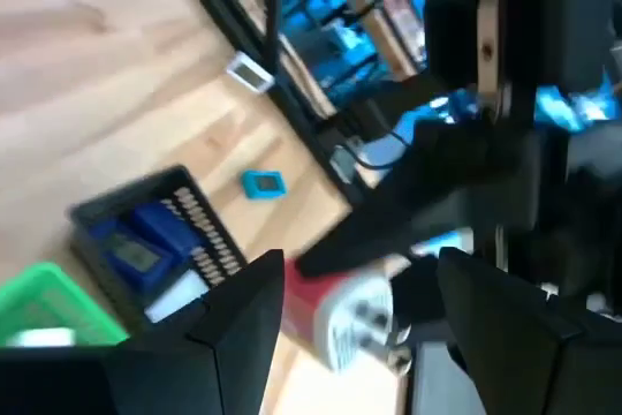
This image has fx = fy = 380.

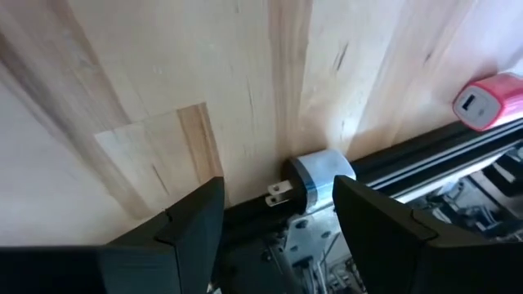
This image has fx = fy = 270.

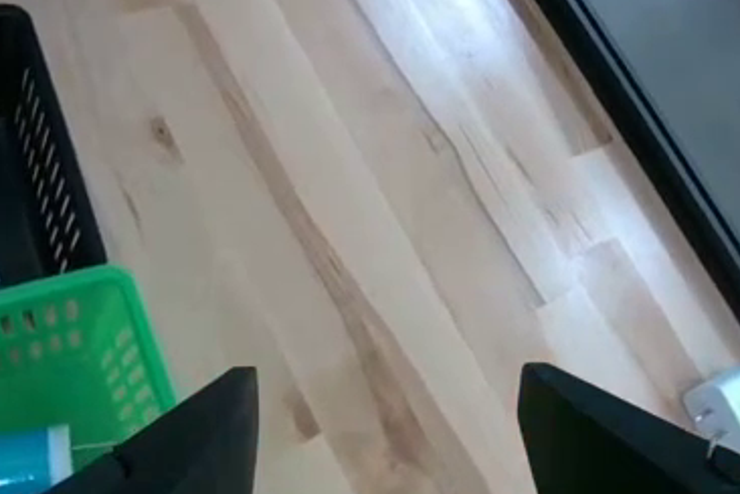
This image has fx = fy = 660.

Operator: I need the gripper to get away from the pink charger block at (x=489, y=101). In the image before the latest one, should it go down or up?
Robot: Down
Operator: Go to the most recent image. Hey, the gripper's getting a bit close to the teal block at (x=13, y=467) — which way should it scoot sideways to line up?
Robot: Left
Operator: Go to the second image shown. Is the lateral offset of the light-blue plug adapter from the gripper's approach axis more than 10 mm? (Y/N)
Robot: Y
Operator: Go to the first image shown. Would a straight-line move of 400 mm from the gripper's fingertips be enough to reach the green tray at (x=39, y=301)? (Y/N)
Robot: Y
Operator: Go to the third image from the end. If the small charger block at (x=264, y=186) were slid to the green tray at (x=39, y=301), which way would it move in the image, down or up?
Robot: Down
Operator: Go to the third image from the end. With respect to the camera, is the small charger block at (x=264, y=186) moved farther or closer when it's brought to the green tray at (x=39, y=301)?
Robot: Closer
